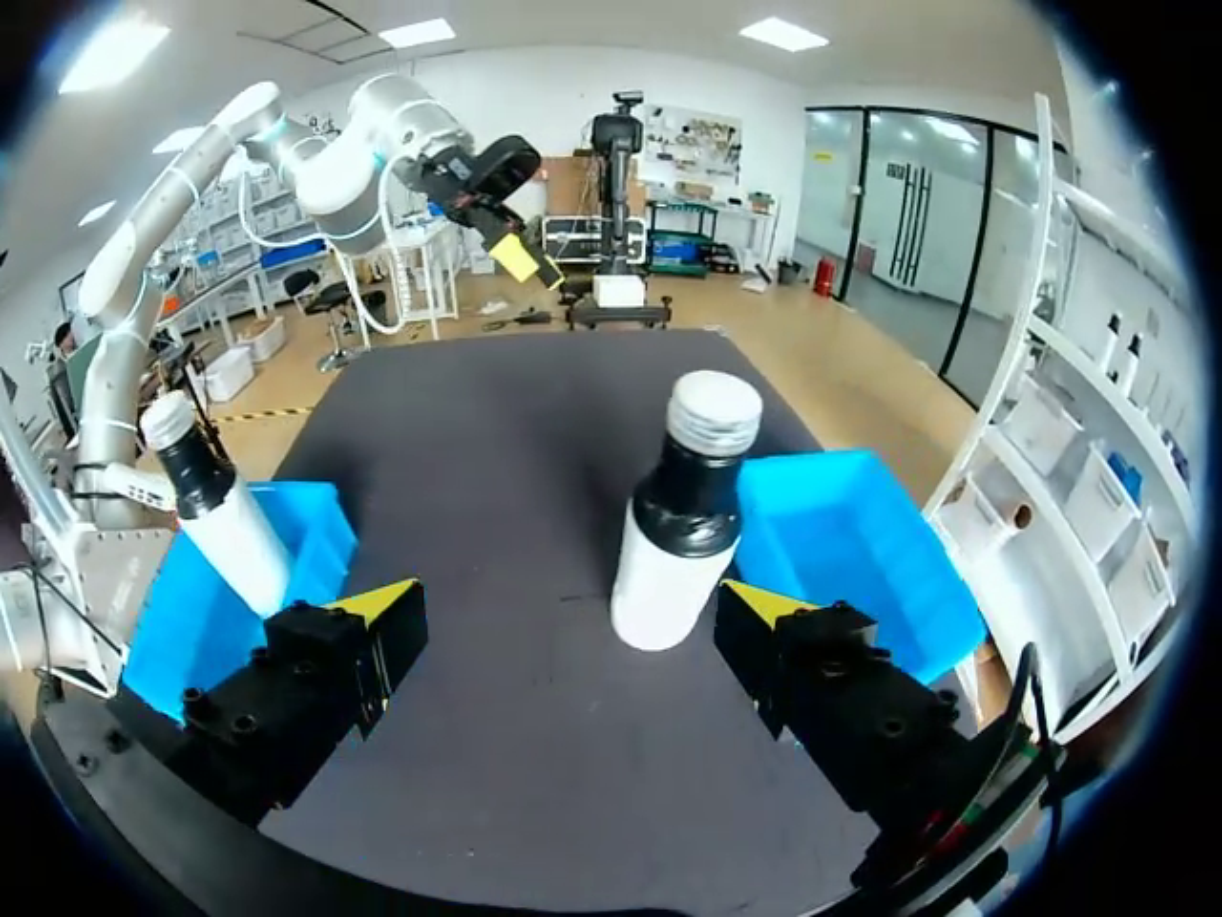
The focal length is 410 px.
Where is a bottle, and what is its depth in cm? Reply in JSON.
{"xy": [680, 524], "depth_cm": 18.7}
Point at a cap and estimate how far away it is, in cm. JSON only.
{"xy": [715, 409], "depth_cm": 15.9}
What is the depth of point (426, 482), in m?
0.393
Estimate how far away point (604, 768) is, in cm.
19.7
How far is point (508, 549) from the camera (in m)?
0.338
